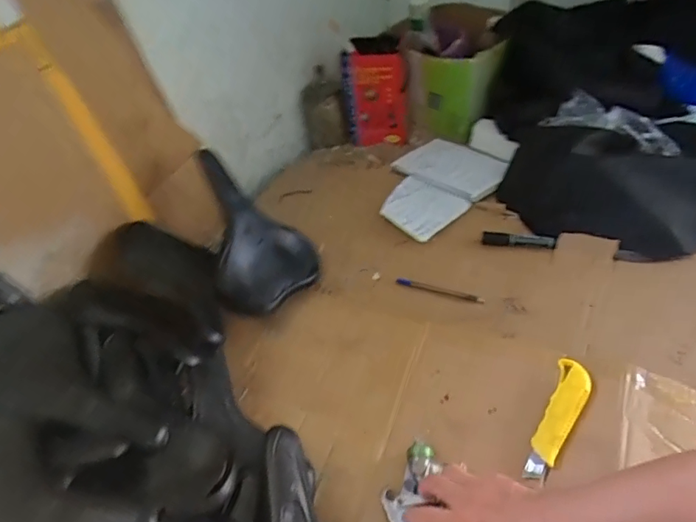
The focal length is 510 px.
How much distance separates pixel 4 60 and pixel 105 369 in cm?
35.0

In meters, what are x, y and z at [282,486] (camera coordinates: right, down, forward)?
(-0.066, 0.228, 0.513)

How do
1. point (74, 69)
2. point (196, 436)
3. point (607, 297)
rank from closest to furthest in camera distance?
point (196, 436), point (74, 69), point (607, 297)

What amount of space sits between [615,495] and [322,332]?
1.359ft

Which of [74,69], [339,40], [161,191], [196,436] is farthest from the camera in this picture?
[339,40]

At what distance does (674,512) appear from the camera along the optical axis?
14.82 inches

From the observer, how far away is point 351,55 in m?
0.94

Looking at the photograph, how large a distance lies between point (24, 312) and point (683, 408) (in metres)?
0.76

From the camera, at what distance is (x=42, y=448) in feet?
1.65

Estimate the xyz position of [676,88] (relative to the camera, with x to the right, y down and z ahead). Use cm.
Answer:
(65.6, -34.4, 101.1)

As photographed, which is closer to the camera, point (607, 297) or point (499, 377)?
point (499, 377)

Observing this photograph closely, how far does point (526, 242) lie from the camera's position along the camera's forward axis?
80.1 centimetres

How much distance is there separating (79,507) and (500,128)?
33.41 inches

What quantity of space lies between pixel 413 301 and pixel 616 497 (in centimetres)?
39.7

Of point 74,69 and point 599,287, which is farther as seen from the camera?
point 599,287

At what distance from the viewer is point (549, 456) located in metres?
0.56

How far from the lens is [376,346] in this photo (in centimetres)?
71.0

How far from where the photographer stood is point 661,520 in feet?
1.25

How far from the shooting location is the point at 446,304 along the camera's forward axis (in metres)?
0.76

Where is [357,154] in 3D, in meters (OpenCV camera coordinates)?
(0.019, -0.221, 1.051)

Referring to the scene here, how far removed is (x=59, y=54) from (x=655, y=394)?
823 mm

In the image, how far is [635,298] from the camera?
0.72 metres

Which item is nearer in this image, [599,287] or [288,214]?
[599,287]
